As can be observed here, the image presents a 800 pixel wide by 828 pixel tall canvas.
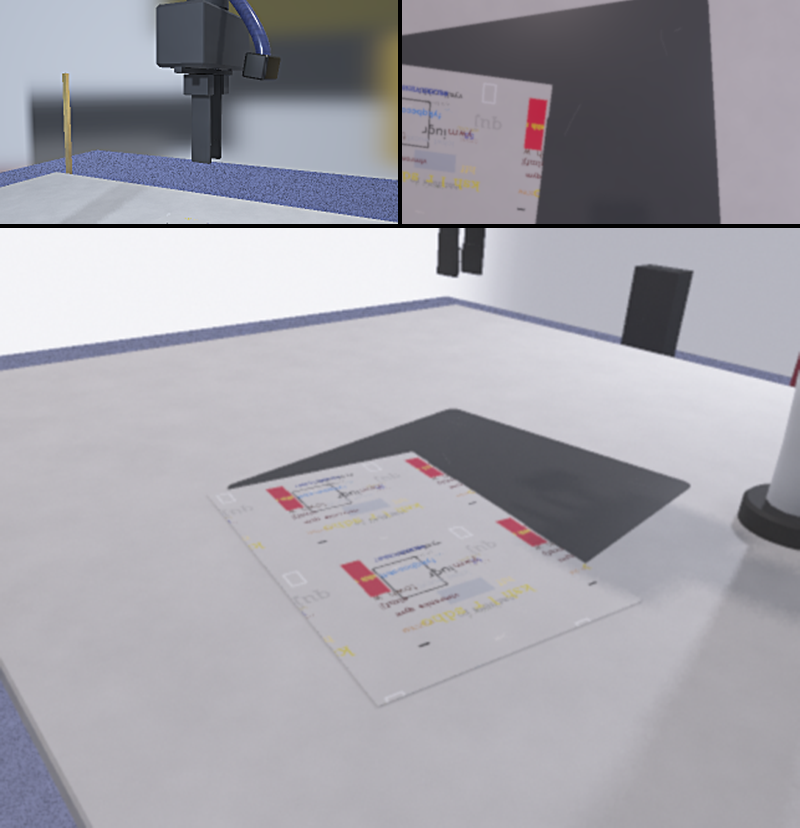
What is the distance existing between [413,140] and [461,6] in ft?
0.419

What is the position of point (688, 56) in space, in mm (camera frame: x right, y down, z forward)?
(74, -47, 271)

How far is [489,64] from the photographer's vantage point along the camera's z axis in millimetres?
257

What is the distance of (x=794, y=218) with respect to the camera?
303 mm

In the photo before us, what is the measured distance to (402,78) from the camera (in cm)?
25.1

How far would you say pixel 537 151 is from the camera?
271mm

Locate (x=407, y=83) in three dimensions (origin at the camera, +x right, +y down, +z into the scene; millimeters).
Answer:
(-172, -25, 252)

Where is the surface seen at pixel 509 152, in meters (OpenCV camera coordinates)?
(-0.084, 0.038, 0.269)

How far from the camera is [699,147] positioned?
0.932ft

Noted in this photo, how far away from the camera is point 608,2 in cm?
25.9

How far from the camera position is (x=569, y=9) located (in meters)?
0.257

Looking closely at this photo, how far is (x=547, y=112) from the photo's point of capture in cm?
26.7

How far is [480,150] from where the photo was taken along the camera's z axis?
0.267 m
